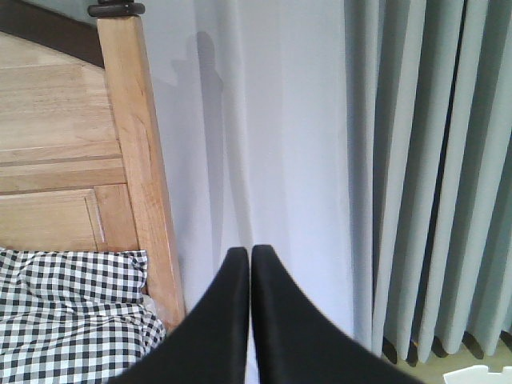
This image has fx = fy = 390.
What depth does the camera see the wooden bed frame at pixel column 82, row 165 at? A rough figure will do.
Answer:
about 74 centimeters
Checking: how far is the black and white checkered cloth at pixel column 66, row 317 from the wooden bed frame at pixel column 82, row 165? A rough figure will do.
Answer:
about 27 centimeters
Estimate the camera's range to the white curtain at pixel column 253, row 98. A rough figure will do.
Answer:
about 79 centimeters
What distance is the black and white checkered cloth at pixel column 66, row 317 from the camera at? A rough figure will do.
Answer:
about 70 centimeters
